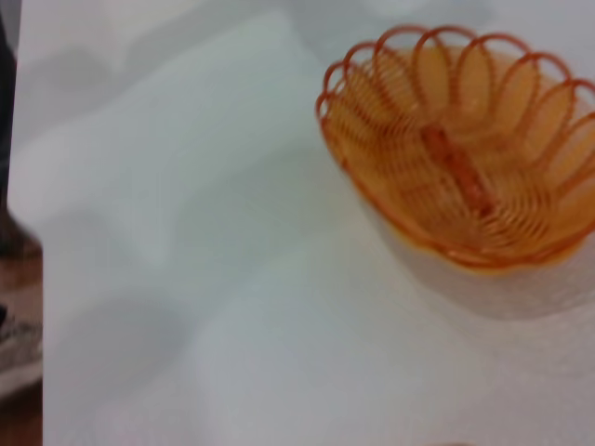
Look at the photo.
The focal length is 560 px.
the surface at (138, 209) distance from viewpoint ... 36 cm
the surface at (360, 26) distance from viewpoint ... 48 cm
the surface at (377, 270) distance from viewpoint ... 30 cm
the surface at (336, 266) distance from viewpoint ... 31 cm
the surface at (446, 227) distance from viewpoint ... 29 cm
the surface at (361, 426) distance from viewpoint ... 25 cm
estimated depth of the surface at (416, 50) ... 35 cm
